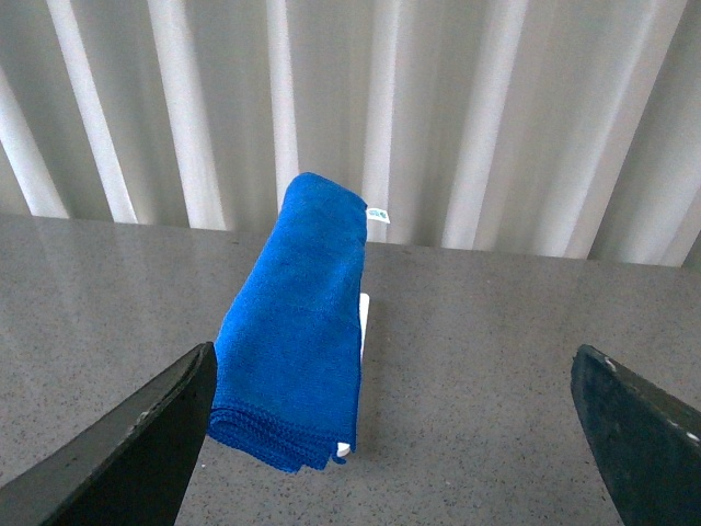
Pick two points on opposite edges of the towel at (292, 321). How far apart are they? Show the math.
Actual span ≈ 10.0 cm
Edges: (227, 312), (365, 332)
Span in the image = sqrt((365 - 227)^2 + (332 - 312)^2) = 139 px
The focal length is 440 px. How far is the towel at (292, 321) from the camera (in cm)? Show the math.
Distance from the camera = focal length * actual span / span in the image = 440 * 10.0 / 139 = 31.7 cm
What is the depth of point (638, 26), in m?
0.533
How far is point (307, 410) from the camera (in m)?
0.261
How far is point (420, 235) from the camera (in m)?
0.745
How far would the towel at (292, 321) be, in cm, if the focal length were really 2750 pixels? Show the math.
Distance from the camera = focal length * actual span / span in the image = 2750 * 10.0 / 139 = 197.8 cm
